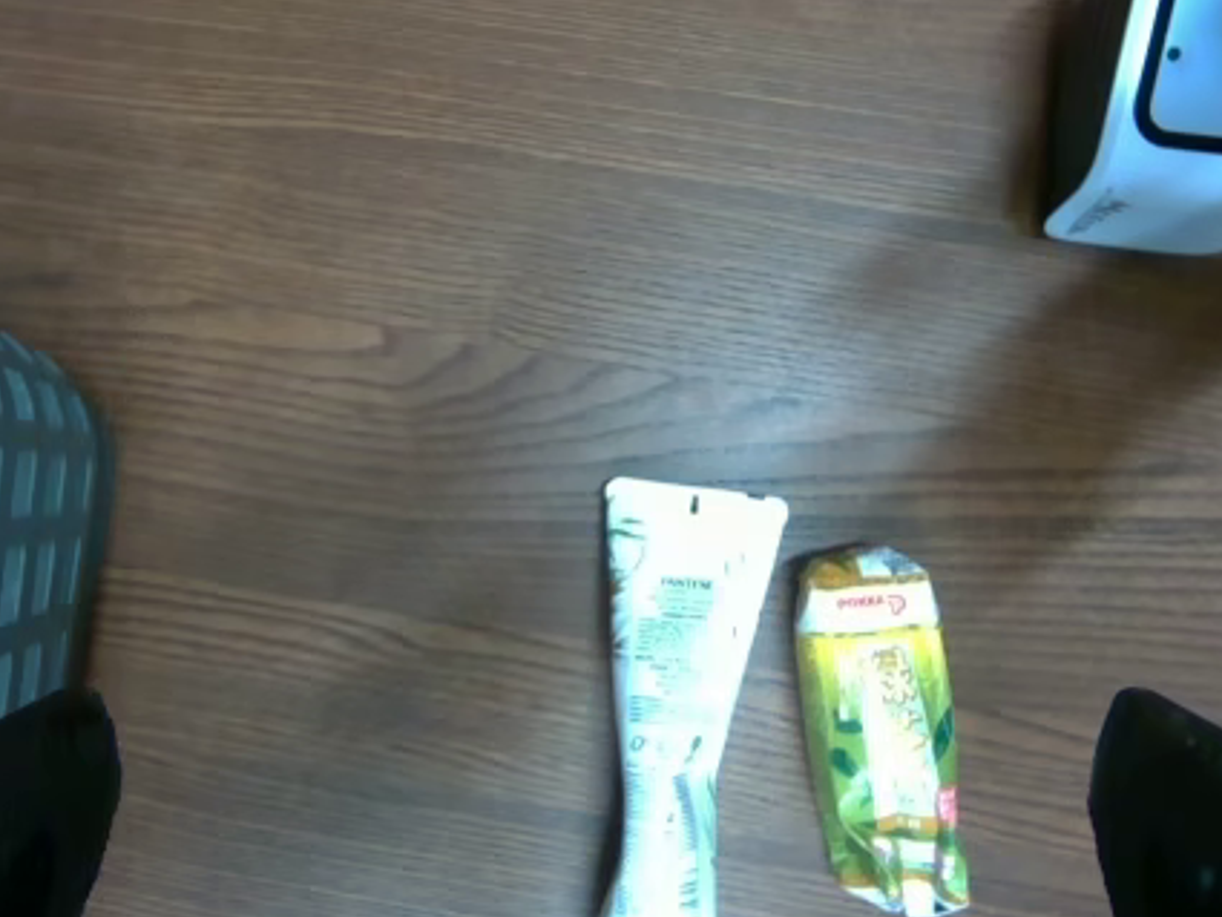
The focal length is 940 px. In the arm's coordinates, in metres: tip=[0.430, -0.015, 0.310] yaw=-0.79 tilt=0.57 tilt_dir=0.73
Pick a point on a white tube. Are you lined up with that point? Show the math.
White tube: at (691, 536)
Going straight down, the gripper lands at: (562, 569)
Gap right in the picture ~ 0.054 m
Gap up in the picture ~ 0.016 m
Picture right, in the arm's axes = (cos(yaw), sin(yaw)) = (cos(-0.79), sin(-0.79)) = (0.704, -0.710)
Picture up, in the arm's axes = (-sin(yaw), cos(yaw)) = (0.710, 0.704)
Move = gap right * picture right + gap up * picture up = 0.054 * (0.704, -0.710) + 0.016 * (0.710, 0.704) = (0.049, -0.027) m
New position = tip + move = (0.430, -0.015) + (0.049, -0.027) = (0.479, -0.042) m
Length of the move = sqrt(0.049**2 + (-0.027)**2) = 0.056 m
Lined up (within 0.02 m)? 0.056 >= 0.02, so no
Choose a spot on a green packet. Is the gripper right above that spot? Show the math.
Green packet: at (869, 642)
Going straight down, the gripper lands at: (562, 569)
Gap right in the picture ~ 0.122 m
Gap up in the picture ~ -0.025 m
Picture right, in the arm's axes = (cos(yaw), sin(yaw)) = (cos(-0.79), sin(-0.79)) = (0.704, -0.710)
Picture up, in the arm's axes = (-sin(yaw), cos(yaw)) = (0.710, 0.704)
Move = gap right * picture right + gap up * picture up = 0.122 * (0.704, -0.710) + (-0.025) * (0.710, 0.704) = (0.068, -0.104) m
New position = tip + move = (0.430, -0.015) + (0.068, -0.104) = (0.498, -0.119) m
Length of the move = sqrt(0.068**2 + (-0.104)**2) = 0.124 m
Lined up (within 0.02 m)? 0.124 >= 0.02, so no
